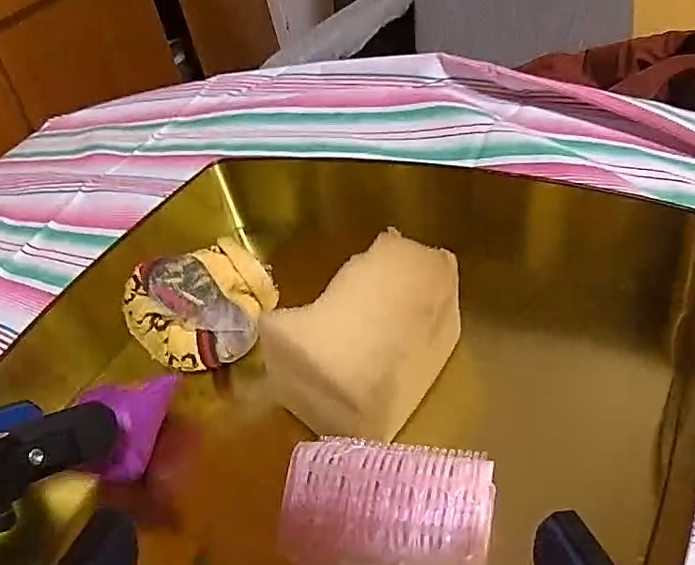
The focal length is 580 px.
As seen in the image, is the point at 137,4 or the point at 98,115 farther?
the point at 137,4

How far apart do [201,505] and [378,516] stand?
3.49 inches

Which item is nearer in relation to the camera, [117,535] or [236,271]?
[117,535]

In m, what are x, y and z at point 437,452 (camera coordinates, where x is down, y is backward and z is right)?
(0.052, -0.170, 0.028)

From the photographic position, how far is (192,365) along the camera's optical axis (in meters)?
0.257

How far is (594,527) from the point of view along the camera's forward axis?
0.559ft

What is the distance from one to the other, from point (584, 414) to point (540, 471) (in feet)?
0.102

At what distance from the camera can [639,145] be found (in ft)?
1.108

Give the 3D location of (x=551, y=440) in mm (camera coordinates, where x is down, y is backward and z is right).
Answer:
(58, -201, 77)

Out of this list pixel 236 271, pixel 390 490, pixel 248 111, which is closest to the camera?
pixel 390 490

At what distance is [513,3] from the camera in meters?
0.836

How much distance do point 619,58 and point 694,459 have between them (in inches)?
21.02

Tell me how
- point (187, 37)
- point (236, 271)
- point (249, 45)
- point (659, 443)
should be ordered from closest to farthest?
point (659, 443) < point (236, 271) < point (187, 37) < point (249, 45)

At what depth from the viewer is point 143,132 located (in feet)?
1.803

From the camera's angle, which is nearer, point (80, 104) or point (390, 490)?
point (390, 490)

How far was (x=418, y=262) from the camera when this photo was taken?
0.722 feet

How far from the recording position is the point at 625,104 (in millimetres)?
352

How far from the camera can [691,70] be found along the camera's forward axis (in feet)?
1.237

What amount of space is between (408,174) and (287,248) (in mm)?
87

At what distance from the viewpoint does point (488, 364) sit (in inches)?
9.24

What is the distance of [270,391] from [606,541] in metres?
0.152

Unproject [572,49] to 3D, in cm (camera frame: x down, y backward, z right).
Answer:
(-38.2, -82.4, 35.6)

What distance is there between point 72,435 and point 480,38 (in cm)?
91.9
